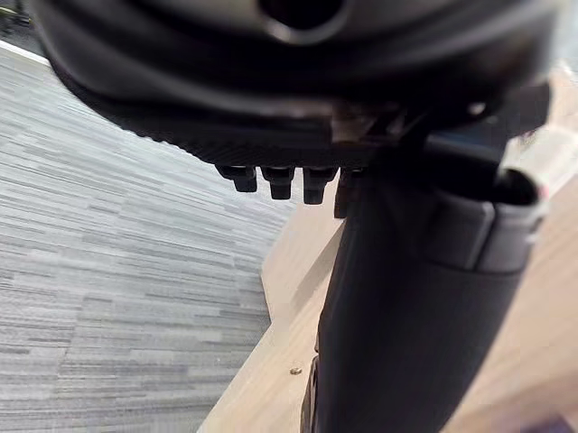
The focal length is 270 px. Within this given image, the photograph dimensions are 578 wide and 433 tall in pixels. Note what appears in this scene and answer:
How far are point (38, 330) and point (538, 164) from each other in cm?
96.0

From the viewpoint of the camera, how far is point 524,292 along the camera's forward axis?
20.1 cm

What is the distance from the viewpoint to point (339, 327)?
0.064 meters

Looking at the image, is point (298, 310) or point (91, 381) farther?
point (91, 381)

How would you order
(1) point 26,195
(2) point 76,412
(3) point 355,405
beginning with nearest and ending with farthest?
(3) point 355,405 < (2) point 76,412 < (1) point 26,195

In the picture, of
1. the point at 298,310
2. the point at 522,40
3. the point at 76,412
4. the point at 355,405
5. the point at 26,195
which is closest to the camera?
the point at 522,40

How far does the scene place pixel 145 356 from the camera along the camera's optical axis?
724 millimetres

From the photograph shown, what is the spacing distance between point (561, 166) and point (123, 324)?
0.940 m

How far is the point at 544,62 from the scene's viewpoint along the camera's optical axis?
0.042 meters

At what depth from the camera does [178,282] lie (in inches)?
37.75

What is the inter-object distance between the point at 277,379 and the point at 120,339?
28.22 inches

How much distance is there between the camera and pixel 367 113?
5.2 centimetres

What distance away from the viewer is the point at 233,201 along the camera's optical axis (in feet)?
5.236

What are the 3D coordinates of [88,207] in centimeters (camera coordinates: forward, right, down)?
(101.8, -80.7, -8.5)

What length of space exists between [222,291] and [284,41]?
3.484 feet

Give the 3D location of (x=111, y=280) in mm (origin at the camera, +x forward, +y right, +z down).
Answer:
(840, -592, 159)

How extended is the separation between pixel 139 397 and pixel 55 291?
38.0 centimetres

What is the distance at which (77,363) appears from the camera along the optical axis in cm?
63.6

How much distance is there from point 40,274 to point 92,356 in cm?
29.8

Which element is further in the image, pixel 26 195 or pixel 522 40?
pixel 26 195

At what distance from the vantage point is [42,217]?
0.886m

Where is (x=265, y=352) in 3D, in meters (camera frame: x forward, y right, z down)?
(0.195, -0.025, 0.089)

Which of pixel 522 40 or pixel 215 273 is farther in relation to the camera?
pixel 215 273
